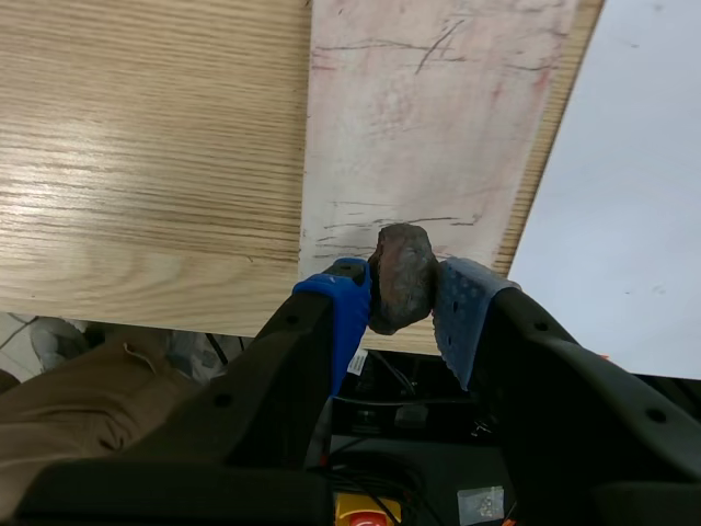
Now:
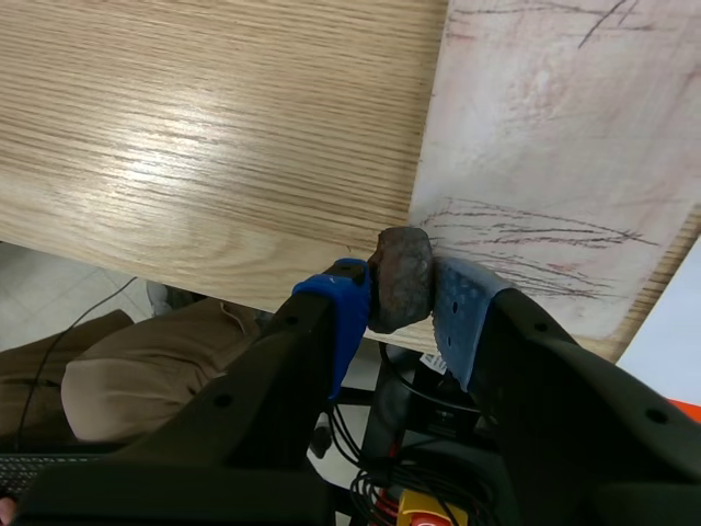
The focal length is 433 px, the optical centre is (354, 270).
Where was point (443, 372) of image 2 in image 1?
[358, 372]
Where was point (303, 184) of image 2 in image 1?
[201, 203]
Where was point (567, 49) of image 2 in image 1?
[408, 76]
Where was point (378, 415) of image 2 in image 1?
hidden
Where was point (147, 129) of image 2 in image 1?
[33, 163]
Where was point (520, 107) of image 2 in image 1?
[379, 122]
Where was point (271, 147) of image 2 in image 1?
[166, 171]
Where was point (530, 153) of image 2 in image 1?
[393, 159]
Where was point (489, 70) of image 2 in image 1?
[349, 94]
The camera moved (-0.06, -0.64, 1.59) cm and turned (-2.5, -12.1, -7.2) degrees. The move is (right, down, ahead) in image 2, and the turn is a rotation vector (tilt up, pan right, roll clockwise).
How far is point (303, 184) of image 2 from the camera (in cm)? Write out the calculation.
In image 1: (201, 203)
Lens distortion: small
With the camera's turn undone = (201, 203) rotated by (2.5, 12.1, 7.2) degrees = (307, 175)
Disparity in y = 175 - 184 = -9 px, too small to triangulate
Depth ≈ 13.0 cm
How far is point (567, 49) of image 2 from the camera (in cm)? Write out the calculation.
In image 1: (408, 76)
Lens distortion: small
With the camera's turn undone = (408, 76) rotated by (2.5, 12.1, 7.2) degrees = (535, 56)
Disparity in x = 535 - 567 = -32 px
Pixels from centre = 535 - 354 = 181 px
Depth = (focal length * move right - pixels from centre * move ahead) / disparity = (433 * (-0.06) - 181 * 1.59) / (-32) = (-25.98 - 287.79) / (-32) = -313.77 / (-32) = 9.8 cm
